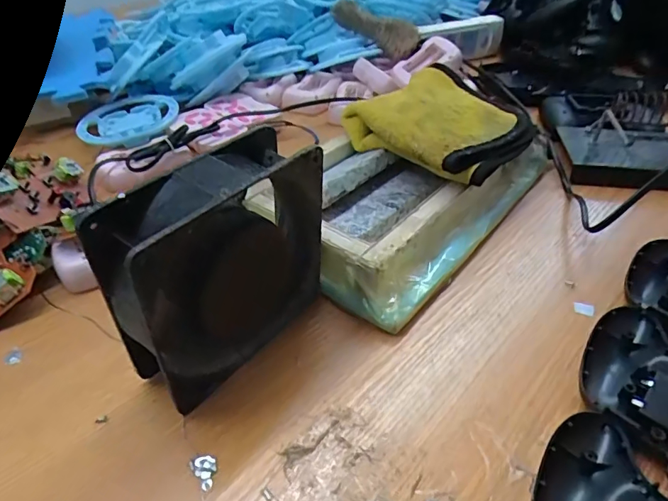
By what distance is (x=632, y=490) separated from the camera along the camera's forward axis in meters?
0.214

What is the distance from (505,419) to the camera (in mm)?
254

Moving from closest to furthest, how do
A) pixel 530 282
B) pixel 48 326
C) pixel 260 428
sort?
pixel 260 428
pixel 48 326
pixel 530 282

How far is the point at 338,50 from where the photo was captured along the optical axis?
1.957ft

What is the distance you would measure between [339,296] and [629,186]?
0.307m

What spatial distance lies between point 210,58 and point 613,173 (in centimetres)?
42.8

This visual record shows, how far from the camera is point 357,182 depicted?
1.190 ft

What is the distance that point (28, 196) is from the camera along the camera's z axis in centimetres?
35.6

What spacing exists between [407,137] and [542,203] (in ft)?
0.496

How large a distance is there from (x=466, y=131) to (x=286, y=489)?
0.306 metres

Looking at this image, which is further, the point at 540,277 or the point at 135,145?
the point at 135,145

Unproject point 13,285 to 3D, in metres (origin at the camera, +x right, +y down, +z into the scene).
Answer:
(-0.207, 0.023, 0.300)

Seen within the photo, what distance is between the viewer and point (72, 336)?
0.291m

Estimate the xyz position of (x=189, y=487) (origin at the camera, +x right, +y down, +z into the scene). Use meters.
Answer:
(-0.070, 0.115, 0.226)

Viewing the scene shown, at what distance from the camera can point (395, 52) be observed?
0.605m

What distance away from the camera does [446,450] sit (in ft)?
0.793

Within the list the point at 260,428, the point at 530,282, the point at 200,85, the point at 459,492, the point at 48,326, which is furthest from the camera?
the point at 200,85

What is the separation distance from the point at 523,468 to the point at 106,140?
0.455 m

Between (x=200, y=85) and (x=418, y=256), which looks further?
(x=200, y=85)

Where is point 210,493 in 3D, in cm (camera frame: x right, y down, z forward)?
(-5.9, 11.7, 22.3)

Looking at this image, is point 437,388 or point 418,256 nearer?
point 437,388

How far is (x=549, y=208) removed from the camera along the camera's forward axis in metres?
0.412

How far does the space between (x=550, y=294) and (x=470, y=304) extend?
60 mm
